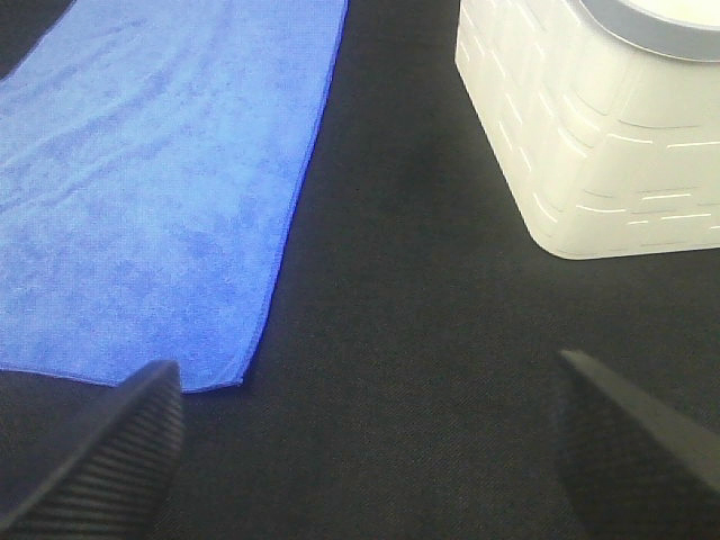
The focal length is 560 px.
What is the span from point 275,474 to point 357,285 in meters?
0.152

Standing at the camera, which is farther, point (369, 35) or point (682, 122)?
point (369, 35)

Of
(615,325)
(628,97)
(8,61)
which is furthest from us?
(8,61)

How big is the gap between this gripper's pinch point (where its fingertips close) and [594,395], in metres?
0.046

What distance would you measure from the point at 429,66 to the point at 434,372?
0.374 metres

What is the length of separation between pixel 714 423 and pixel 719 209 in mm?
148

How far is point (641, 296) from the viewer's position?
0.438 metres

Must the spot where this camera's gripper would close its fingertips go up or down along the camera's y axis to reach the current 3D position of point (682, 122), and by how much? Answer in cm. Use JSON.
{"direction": "up", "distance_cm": 10.5}

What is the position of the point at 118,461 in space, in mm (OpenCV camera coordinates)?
(-39, 34, 91)

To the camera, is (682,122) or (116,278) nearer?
(682,122)

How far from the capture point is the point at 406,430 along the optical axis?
1.214 feet

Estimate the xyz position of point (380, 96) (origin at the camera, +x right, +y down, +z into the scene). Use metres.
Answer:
(0.022, -0.163, 0.594)

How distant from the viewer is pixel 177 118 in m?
0.550

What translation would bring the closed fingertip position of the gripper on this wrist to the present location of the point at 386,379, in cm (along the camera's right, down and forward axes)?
(1.8, 5.9, 27.1)

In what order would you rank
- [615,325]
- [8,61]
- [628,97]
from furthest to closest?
[8,61], [615,325], [628,97]

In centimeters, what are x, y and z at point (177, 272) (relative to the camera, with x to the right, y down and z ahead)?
(-14.3, 1.7, 44.1)

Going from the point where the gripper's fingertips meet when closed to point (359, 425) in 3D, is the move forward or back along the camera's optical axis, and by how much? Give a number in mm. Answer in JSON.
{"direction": "forward", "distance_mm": 251}

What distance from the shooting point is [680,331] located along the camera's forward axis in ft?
1.371

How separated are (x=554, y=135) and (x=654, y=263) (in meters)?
0.152

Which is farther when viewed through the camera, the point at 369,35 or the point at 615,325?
the point at 369,35

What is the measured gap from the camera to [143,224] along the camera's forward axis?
47.1 cm

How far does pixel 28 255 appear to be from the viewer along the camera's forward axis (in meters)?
0.449

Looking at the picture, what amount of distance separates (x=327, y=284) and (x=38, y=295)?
8.54 inches

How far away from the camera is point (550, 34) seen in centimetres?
36.5

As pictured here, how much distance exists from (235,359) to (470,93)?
1.197 ft

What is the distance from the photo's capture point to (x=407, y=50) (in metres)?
0.650

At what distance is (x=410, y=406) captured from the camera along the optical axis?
14.96 inches
